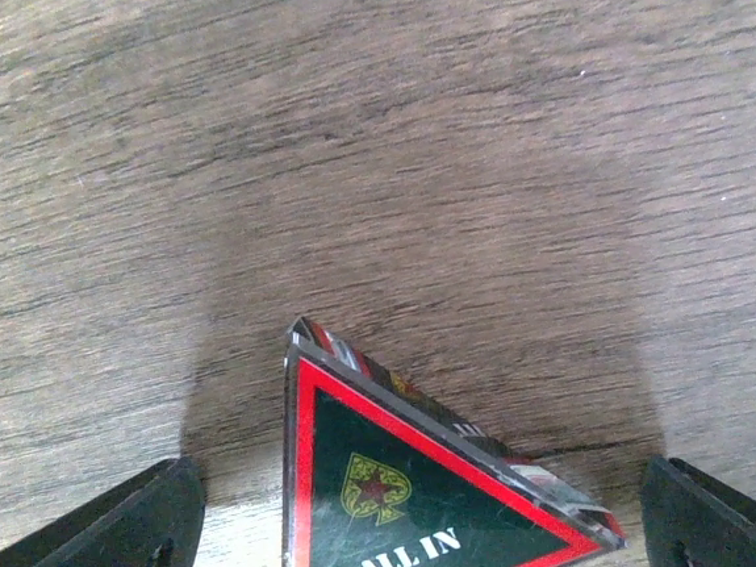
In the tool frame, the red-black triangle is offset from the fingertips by 7 mm to the right, 2 mm down and 8 mm back.
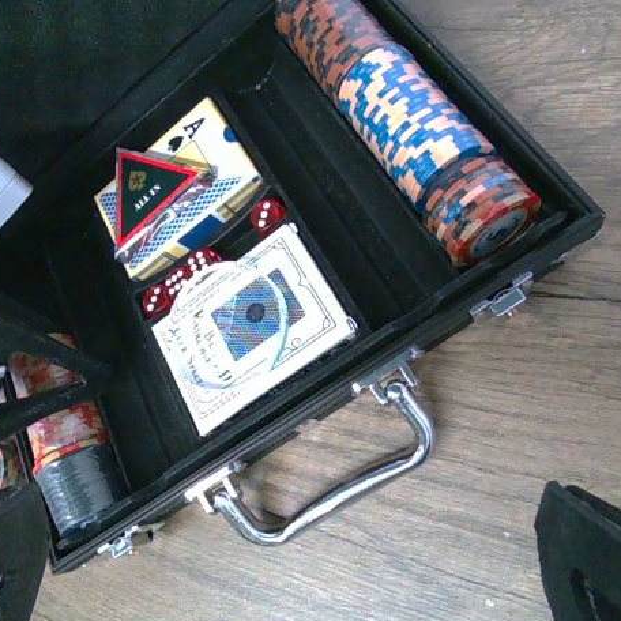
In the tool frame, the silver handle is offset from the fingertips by 10 mm to the left, 119 mm down and 110 mm forward.
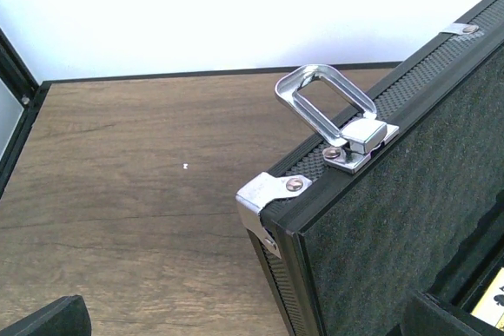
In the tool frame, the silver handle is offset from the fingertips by 15 mm to the right, 54 mm up and 55 mm forward.
